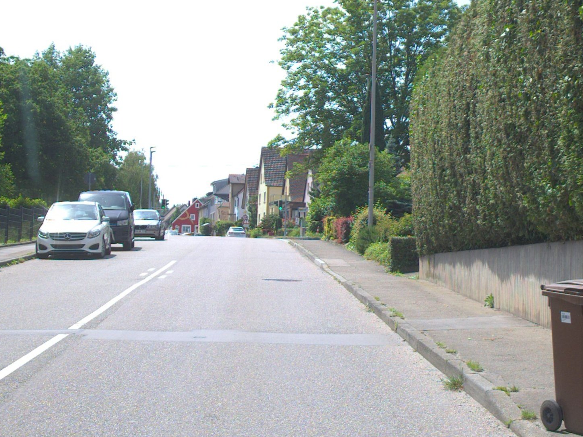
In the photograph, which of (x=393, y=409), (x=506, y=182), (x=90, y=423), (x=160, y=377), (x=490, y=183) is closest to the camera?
(x=90, y=423)

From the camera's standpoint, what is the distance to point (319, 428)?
942 cm

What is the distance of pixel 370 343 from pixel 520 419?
19.0ft

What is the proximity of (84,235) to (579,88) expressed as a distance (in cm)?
2635

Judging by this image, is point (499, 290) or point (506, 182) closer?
point (506, 182)

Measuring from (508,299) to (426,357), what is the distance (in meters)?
4.49

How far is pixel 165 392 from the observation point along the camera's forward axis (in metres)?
11.0

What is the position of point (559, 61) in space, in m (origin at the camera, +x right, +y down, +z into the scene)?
(2.47, -1.44, 12.66)

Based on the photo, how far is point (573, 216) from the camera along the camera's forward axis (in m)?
13.4

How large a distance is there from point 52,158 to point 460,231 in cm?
5440

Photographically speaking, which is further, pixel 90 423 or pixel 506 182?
pixel 506 182

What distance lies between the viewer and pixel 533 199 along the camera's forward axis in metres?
15.2

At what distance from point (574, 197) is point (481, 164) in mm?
5407

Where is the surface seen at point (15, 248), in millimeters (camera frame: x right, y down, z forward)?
(-7558, 824, 37570)

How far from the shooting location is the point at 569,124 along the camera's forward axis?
12.7m

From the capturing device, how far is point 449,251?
24.3 m

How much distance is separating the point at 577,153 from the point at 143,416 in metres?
5.06

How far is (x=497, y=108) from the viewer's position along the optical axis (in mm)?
16732

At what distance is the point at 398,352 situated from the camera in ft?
47.2

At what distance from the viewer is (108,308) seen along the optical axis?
19.2 m

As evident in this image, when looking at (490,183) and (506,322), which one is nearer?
(506,322)

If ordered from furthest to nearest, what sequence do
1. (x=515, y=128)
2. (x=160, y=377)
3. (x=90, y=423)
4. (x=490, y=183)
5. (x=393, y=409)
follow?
(x=490, y=183), (x=515, y=128), (x=160, y=377), (x=393, y=409), (x=90, y=423)

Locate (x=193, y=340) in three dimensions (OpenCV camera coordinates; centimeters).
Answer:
(-108, 134, 1518)
